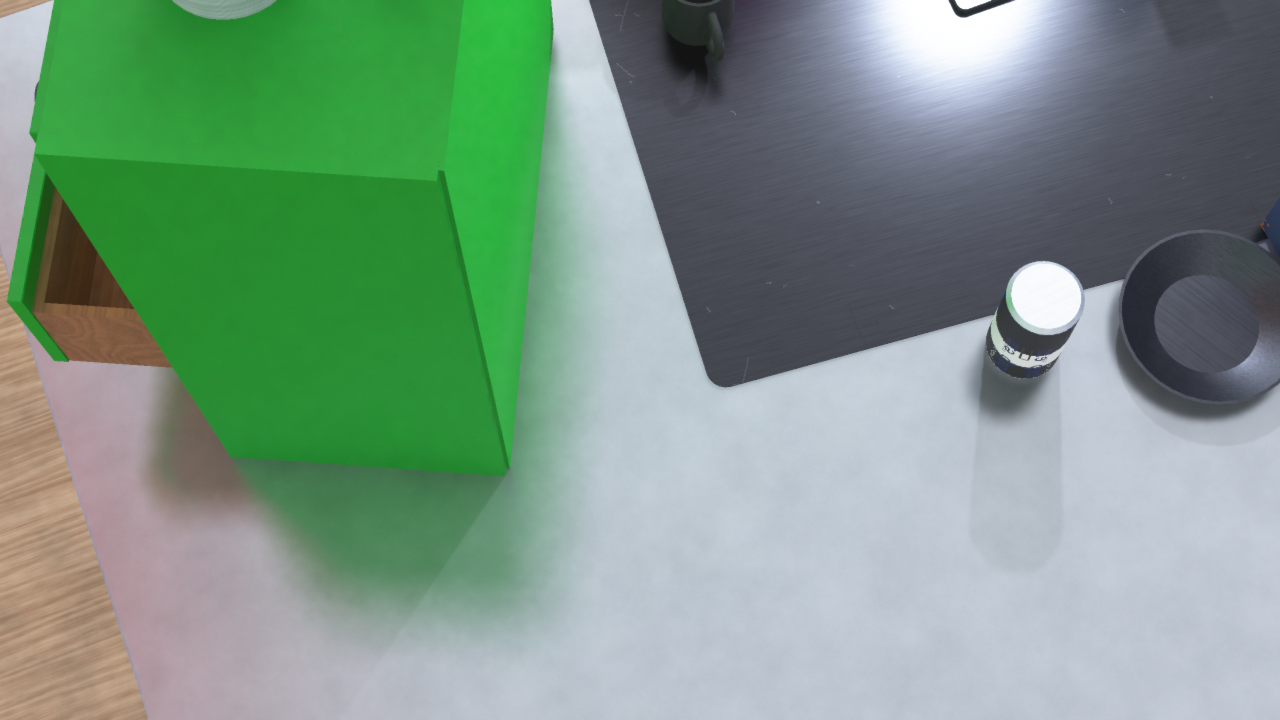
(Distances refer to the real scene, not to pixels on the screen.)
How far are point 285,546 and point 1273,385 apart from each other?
87.0 centimetres

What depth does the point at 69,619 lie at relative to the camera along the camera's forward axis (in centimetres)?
269.0

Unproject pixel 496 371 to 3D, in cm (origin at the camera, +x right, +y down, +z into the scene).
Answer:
(-11.3, 0.9, 167.1)

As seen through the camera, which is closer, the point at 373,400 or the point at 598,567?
the point at 373,400

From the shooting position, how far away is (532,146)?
1855 millimetres

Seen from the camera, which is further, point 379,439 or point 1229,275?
point 1229,275

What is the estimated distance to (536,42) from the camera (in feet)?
5.983

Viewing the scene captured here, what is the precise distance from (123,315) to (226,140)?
1.240 feet

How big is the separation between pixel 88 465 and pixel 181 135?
26.07 inches

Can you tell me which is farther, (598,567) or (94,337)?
(598,567)

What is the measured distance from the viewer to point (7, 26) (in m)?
2.001

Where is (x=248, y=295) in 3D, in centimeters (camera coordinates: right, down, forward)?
(-27.1, -4.5, 147.1)

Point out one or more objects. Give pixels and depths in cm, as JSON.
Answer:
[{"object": "plate", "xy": [1205, 316], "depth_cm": 189.5}, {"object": "mug", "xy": [699, 22], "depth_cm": 194.6}]

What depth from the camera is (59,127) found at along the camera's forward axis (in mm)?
1274

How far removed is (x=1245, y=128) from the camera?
195.8 centimetres

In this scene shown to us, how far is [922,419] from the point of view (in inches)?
73.56

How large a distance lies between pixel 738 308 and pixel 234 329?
1.727 feet

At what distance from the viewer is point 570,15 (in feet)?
6.570
